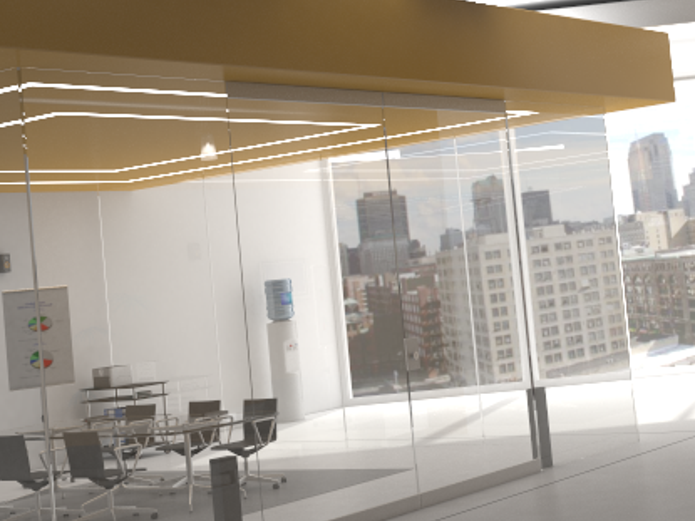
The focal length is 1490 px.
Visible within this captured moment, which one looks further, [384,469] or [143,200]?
[384,469]

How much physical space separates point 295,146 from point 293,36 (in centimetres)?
99

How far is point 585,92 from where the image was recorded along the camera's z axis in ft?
43.3

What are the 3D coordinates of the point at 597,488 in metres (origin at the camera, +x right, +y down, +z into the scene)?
(1.97, 1.80, 11.69)

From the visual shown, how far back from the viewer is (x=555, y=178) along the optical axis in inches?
536

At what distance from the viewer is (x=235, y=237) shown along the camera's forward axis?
1045 cm

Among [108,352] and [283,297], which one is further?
[283,297]

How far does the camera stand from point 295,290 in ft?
35.7

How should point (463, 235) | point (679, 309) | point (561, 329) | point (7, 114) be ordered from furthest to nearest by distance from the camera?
point (679, 309), point (561, 329), point (463, 235), point (7, 114)

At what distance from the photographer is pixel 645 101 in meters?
14.2

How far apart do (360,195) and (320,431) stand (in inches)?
72.6

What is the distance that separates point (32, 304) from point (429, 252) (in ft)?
12.7

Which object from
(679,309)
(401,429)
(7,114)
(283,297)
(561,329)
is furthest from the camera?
(679,309)

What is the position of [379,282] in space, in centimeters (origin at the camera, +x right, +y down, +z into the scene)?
(25, 17, 1159)

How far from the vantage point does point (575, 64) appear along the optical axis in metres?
13.1

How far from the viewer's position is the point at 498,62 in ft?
40.0

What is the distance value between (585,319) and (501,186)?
1.70 m

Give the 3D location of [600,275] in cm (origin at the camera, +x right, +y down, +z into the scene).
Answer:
(241, 15, 1407)

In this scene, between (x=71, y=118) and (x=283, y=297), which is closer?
(x=71, y=118)

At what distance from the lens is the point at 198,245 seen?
33.4ft

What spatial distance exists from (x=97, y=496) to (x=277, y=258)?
222 cm

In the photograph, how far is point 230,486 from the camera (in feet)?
33.6

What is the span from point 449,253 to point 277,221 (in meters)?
2.04
